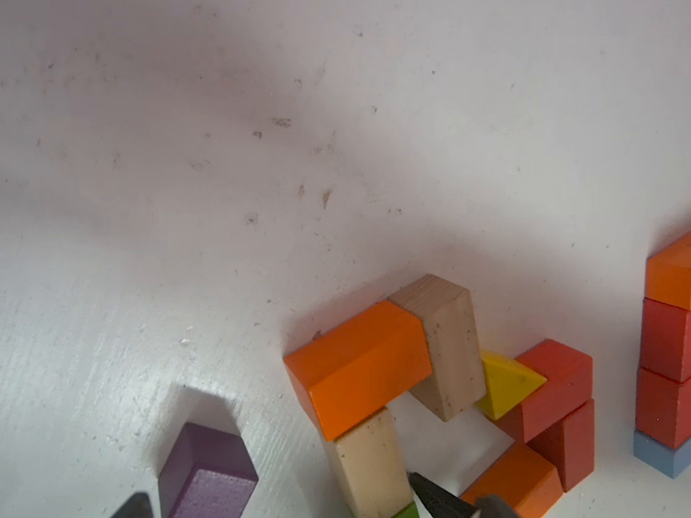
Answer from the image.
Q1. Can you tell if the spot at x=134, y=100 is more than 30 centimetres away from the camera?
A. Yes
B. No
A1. B.

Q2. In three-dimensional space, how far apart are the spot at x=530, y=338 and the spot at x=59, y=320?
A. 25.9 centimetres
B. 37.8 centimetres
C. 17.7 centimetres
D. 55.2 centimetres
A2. A.

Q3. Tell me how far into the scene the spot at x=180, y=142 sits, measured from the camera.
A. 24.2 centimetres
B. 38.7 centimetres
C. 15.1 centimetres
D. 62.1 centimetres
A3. C.

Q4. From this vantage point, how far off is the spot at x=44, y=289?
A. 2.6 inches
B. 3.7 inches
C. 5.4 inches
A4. C.

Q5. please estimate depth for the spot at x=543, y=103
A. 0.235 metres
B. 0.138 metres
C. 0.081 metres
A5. A.

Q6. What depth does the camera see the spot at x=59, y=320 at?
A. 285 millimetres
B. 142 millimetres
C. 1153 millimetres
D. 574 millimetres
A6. B.

